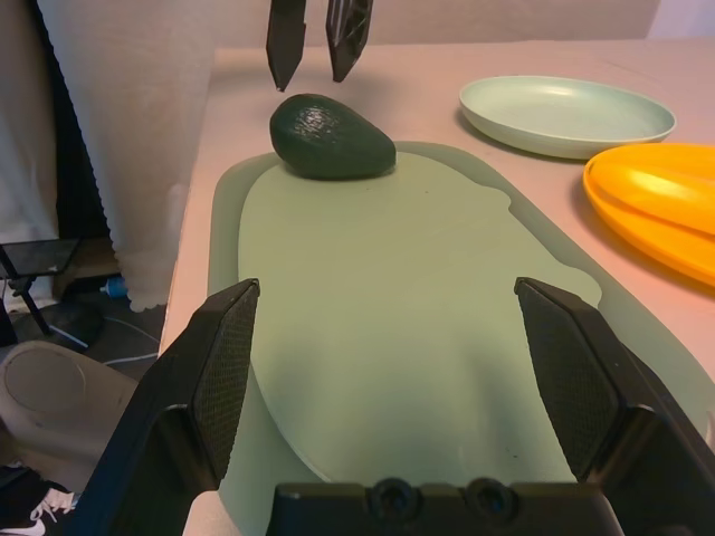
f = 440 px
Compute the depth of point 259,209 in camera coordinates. Point 259,209 sits about 0.290 meters away.
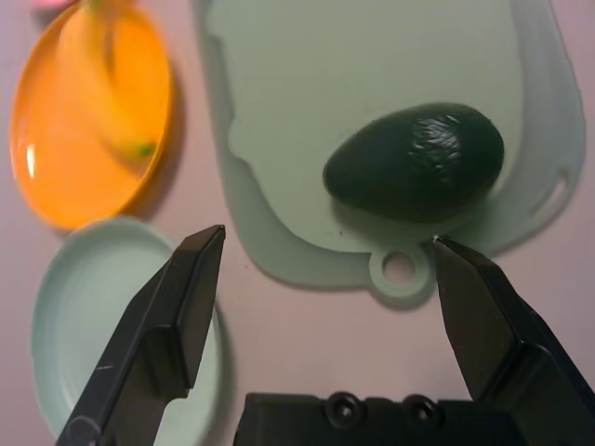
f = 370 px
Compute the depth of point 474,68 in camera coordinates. Point 474,68 sits about 0.206 meters away.
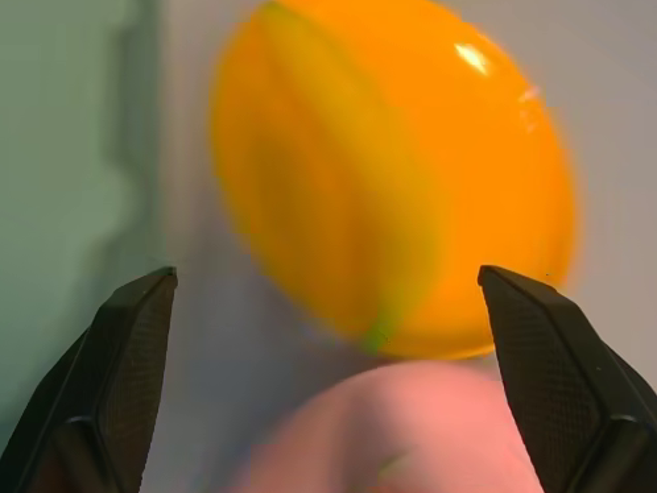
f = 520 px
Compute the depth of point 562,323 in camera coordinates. Point 562,323 sits about 0.097 meters away.
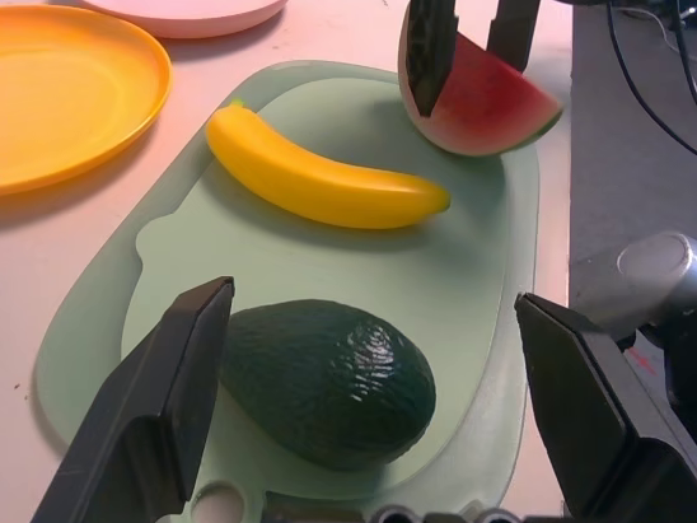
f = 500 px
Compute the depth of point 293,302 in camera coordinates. Point 293,302 sits about 0.187 meters away.
